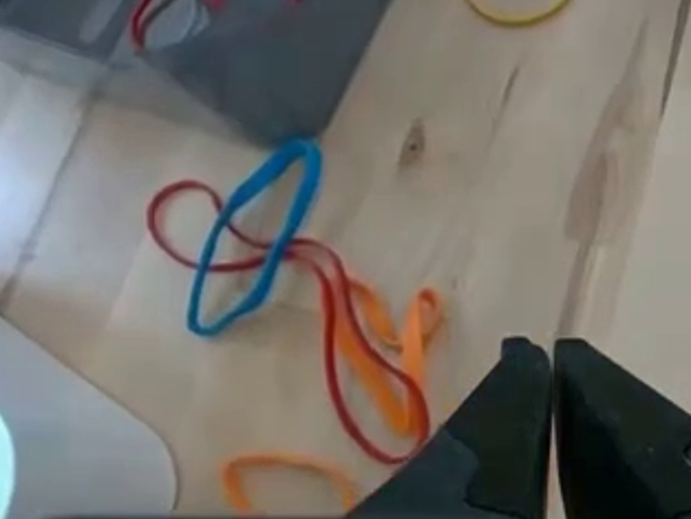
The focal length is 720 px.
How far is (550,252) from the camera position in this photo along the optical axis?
0.232m

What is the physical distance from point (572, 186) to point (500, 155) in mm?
29

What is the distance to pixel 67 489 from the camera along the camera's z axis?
0.201 meters

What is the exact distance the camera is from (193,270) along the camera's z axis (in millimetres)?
278

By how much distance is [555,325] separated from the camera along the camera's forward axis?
0.224 meters

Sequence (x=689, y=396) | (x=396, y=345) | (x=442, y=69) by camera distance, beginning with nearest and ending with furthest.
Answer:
1. (x=689, y=396)
2. (x=396, y=345)
3. (x=442, y=69)

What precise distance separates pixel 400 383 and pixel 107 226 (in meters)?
0.136

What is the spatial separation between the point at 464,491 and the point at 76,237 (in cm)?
26.5

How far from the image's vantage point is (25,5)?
1.129ft

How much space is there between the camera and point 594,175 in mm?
234

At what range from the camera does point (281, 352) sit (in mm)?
256

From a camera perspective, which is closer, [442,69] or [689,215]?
[689,215]

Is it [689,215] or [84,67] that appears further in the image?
[84,67]

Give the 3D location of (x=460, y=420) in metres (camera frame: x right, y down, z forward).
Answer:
(0.012, 0.017, 0.076)

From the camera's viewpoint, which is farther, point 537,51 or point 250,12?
point 537,51

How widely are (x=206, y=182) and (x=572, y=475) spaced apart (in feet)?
0.735

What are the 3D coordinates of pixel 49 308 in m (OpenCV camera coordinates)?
(-0.108, 0.018, 0.294)

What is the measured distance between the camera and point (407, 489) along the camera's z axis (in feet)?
0.206

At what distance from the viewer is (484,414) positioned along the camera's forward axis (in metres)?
0.078

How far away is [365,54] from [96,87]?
0.337 feet

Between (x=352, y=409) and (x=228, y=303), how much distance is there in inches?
2.42

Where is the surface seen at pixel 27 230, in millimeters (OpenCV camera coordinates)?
(-122, -12, 309)

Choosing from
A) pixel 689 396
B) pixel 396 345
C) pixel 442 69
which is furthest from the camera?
pixel 442 69
